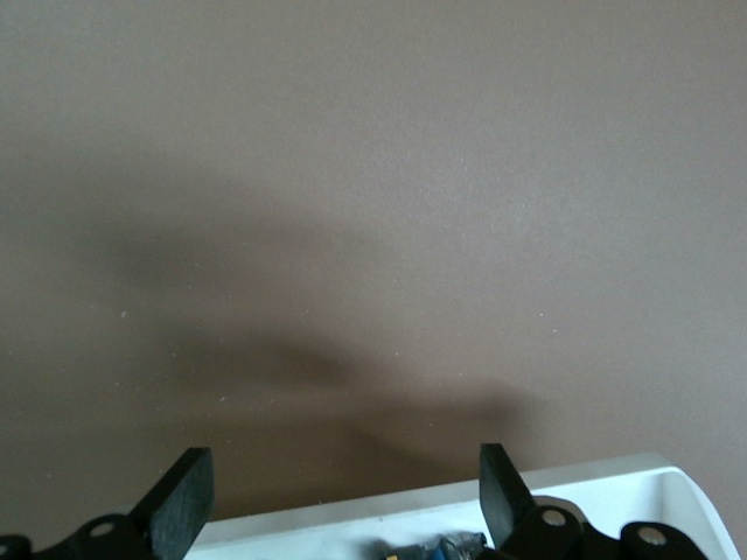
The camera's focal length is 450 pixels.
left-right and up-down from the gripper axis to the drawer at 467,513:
right 1.7in, down 0.9in
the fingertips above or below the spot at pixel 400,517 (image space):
above
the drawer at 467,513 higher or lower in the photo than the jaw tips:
lower
